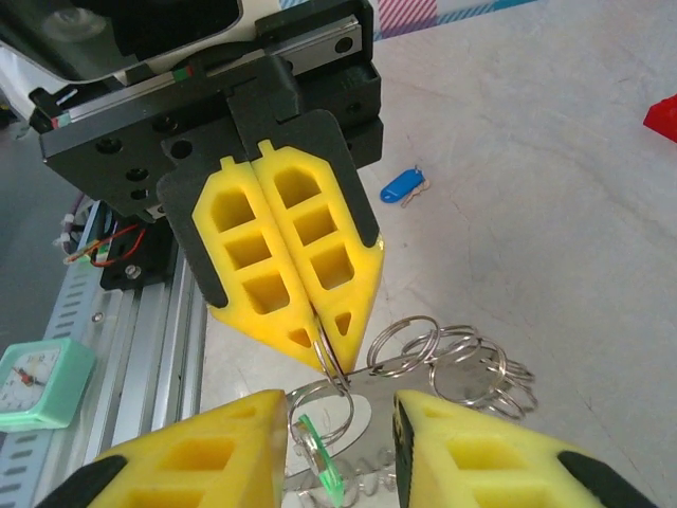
Q1. Given that the blue key seen at (409, 179) won't move, must the red block seen at (654, 122) go left or right to reach it?
A1. left

Q2. down or up in the image to keep the gripper away from the red block seen at (654, 122)?
A2. down

